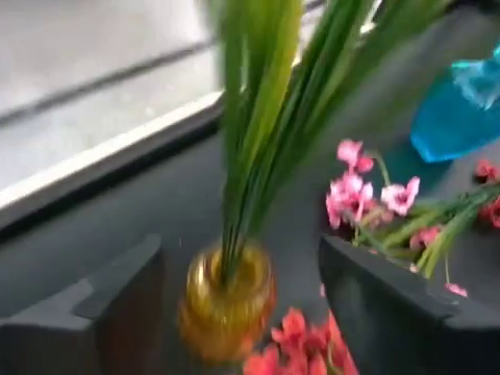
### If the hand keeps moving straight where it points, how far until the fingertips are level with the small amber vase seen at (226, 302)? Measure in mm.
Roughly 55 millimetres.

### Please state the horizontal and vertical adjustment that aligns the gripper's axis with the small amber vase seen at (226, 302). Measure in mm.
Left by 3 millimetres, then down by 64 millimetres.

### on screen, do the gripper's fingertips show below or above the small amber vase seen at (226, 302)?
Above.

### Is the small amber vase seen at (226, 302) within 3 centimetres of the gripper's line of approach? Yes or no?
No.

